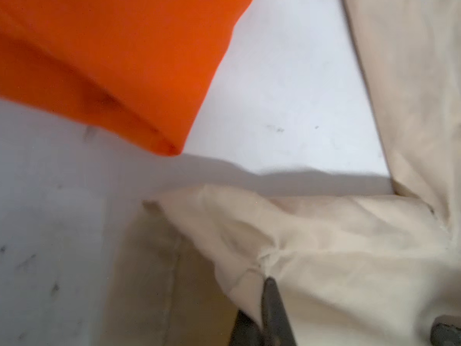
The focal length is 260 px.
Input: To tow the beige shorts at x=411, y=116 closer to the centre of the photo, which side of it should the rope be tied to, right or left?
[A] right [B] left
Output: B
Input: Which way should the wrist camera pan, right or left, to bring the beige shorts at x=411, y=116 to the middle of the image?
[A] right [B] left
Output: A
